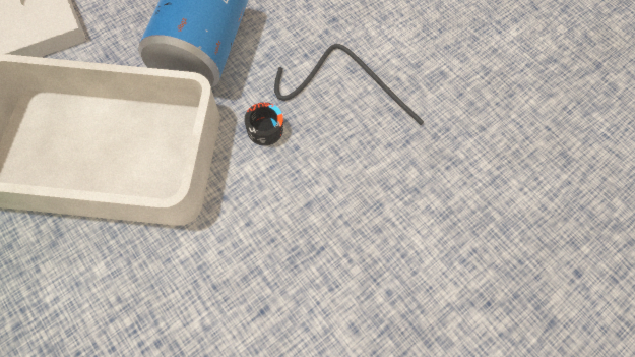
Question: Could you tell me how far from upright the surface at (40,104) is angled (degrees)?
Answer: 90

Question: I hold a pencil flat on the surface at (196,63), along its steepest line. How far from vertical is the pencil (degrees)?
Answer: 0

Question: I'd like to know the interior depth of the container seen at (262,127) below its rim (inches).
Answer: 0.7

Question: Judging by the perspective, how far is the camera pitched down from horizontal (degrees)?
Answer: 68

